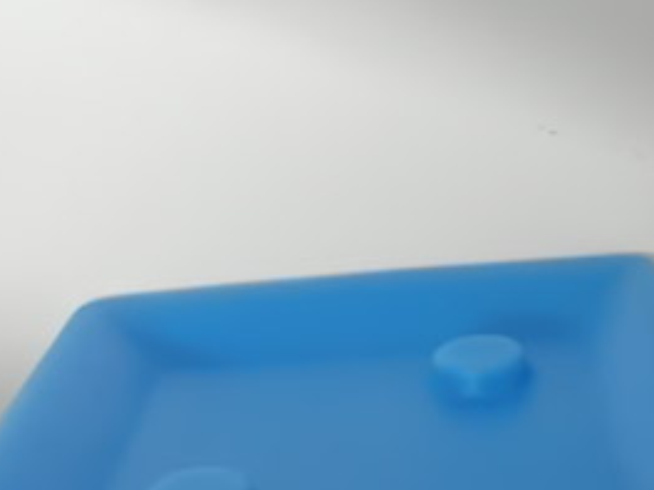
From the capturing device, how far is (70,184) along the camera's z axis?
0.11 metres

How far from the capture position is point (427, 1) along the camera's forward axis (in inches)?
4.23

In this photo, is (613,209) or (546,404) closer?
(546,404)

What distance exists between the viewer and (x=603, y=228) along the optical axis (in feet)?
0.37

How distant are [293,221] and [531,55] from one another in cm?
2.6

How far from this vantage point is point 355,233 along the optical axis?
0.11 metres

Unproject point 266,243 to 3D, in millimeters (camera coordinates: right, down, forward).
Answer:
(-6, 0, 114)

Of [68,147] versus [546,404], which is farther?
[68,147]

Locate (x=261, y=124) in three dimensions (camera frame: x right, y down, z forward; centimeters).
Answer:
(-0.6, -1.1, 11.1)

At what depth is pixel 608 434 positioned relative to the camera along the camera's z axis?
8.5 centimetres

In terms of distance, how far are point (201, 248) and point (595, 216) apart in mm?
36

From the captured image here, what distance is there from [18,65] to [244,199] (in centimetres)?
2.3

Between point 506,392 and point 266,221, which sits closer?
point 506,392

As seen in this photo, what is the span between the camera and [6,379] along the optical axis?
0.392ft

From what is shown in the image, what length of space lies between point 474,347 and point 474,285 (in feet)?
0.04

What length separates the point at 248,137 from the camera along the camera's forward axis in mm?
112

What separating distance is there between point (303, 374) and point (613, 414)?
0.087ft

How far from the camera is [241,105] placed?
111 millimetres

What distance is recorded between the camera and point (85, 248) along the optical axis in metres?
0.12

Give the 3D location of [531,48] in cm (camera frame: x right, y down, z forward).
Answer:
(1.8, -1.7, 10.8)
